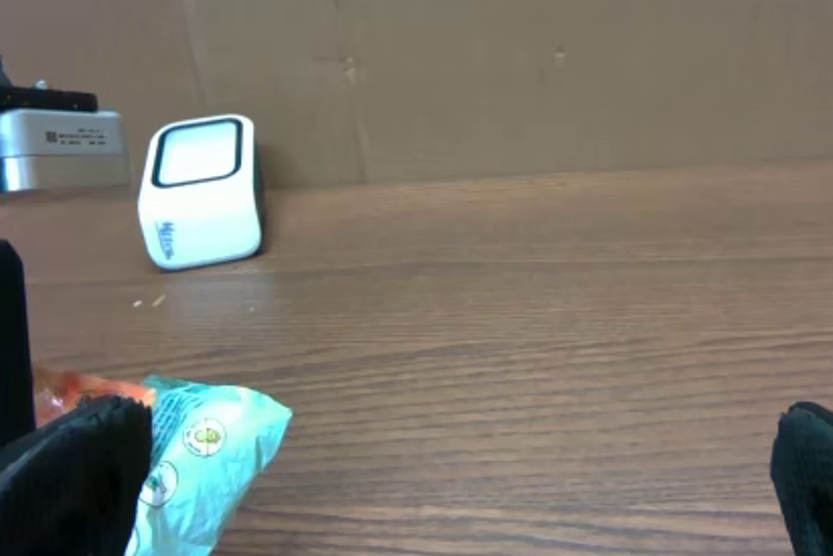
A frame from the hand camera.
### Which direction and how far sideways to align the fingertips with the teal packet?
left: 3.1 in

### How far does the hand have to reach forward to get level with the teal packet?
about 3.4 in

